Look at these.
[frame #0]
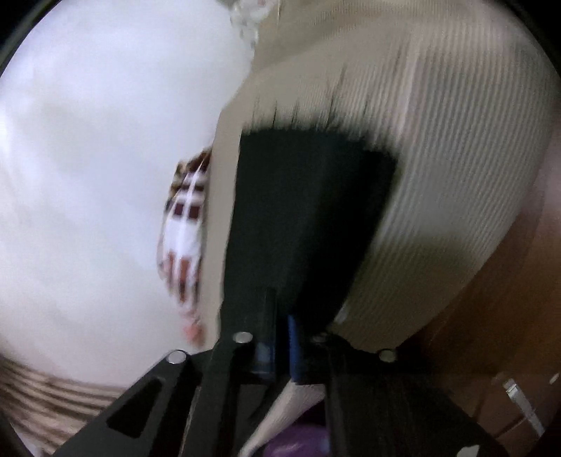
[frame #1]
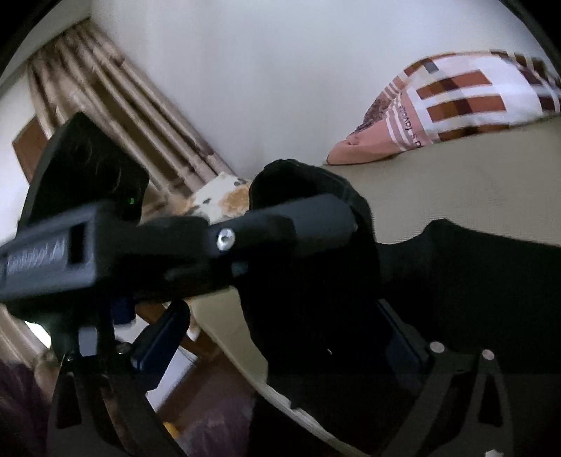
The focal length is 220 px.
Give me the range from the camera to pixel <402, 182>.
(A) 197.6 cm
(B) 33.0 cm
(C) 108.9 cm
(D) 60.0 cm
B
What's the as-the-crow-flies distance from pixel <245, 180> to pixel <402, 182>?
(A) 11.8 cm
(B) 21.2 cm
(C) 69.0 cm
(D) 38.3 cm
C
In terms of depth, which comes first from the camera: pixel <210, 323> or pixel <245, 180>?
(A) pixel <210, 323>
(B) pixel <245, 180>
A
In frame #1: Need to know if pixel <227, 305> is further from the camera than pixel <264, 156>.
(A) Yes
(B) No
B
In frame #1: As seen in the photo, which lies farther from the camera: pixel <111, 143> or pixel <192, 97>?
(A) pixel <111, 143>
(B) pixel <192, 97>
B
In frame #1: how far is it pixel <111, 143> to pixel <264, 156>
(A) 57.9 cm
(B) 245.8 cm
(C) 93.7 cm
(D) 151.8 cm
C
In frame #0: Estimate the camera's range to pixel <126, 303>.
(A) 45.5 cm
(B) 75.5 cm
B
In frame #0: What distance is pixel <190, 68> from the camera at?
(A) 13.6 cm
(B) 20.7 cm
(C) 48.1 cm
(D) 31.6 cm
C
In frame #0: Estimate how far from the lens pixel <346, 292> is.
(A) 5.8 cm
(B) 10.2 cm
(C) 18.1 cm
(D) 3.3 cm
B
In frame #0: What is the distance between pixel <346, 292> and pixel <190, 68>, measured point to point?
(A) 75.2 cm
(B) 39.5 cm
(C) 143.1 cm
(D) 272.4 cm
A
